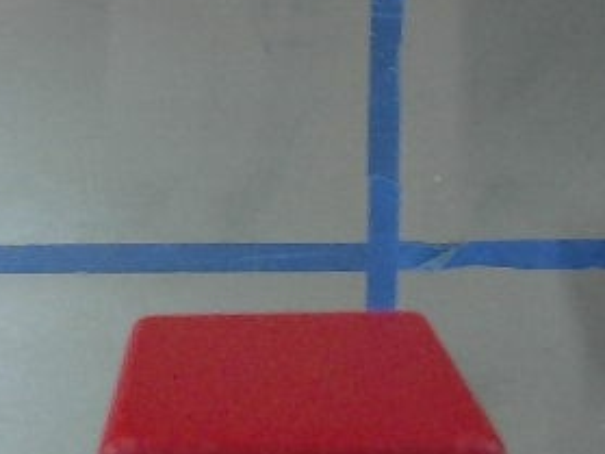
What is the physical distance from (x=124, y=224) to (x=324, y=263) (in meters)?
0.066

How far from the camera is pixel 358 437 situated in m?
0.128

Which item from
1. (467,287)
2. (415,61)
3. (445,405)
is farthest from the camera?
(467,287)

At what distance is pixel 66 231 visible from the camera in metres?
0.324

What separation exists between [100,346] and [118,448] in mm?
215

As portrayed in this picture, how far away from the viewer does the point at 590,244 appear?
33.4 cm

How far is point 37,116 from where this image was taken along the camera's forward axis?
31.3 centimetres

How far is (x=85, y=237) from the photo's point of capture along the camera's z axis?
0.325 metres

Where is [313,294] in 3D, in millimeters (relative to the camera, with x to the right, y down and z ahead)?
(3, 22, 334)

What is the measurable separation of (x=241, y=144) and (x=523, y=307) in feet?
0.351

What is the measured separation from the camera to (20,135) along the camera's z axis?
0.314 meters

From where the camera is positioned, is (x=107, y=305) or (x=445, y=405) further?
(x=107, y=305)

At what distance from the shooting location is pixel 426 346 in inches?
6.20

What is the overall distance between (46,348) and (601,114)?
0.195 m

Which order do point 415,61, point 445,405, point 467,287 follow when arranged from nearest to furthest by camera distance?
point 445,405, point 415,61, point 467,287

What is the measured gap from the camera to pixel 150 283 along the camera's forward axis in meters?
0.330

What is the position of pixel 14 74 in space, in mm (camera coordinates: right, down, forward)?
(-90, -48, 309)

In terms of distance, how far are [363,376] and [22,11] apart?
0.204 meters

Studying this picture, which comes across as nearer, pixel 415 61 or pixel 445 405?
pixel 445 405

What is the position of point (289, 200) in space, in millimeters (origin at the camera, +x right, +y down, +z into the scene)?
(-4, -8, 325)

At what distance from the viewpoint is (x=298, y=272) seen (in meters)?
0.332

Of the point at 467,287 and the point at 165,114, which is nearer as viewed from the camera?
the point at 165,114

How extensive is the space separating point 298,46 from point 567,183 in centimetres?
9.6
